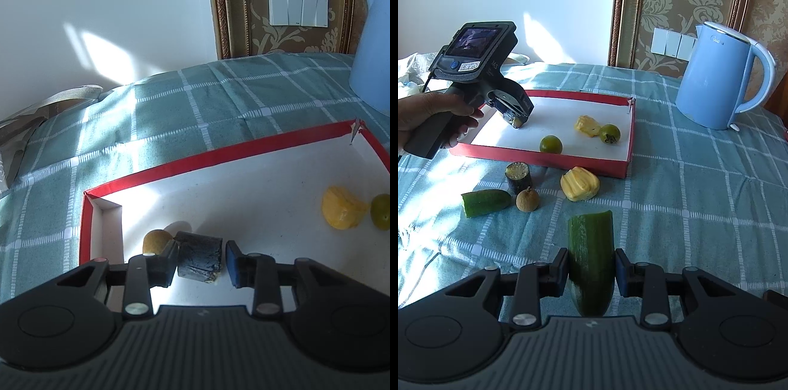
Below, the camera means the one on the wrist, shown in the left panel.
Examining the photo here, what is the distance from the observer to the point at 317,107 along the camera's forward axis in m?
0.27

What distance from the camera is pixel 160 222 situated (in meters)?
0.21

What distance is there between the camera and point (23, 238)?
0.22m

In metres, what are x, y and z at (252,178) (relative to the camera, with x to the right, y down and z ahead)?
(0.057, -0.016, 0.215)

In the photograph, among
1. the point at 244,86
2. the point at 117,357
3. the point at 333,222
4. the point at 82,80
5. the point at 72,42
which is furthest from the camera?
the point at 82,80

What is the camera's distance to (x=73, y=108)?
1.213 ft

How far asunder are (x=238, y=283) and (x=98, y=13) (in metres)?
0.56

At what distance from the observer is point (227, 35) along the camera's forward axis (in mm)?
374

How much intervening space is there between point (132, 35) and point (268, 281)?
1.814ft

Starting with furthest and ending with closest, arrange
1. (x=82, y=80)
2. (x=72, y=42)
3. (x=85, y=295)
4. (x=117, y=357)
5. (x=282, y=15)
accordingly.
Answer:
(x=82, y=80), (x=72, y=42), (x=282, y=15), (x=85, y=295), (x=117, y=357)

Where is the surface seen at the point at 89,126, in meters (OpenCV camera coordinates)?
(-0.171, -0.109, 0.319)

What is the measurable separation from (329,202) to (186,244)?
0.13 metres

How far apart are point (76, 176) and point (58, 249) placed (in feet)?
0.33

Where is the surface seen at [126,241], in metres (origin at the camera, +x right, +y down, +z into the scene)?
(-0.064, 0.044, 0.201)

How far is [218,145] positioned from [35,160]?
29.4cm

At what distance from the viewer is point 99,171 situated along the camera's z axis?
0.850ft

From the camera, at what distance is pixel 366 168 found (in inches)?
7.89

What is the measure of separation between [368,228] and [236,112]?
0.21 m

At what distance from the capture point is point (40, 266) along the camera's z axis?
0.656 ft

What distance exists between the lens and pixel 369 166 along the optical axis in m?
0.20

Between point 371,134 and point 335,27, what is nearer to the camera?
point 371,134

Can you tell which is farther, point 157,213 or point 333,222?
point 157,213

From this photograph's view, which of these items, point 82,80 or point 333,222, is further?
point 82,80
